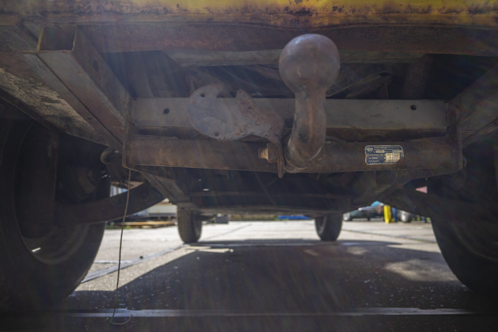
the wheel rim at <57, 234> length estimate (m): 0.40
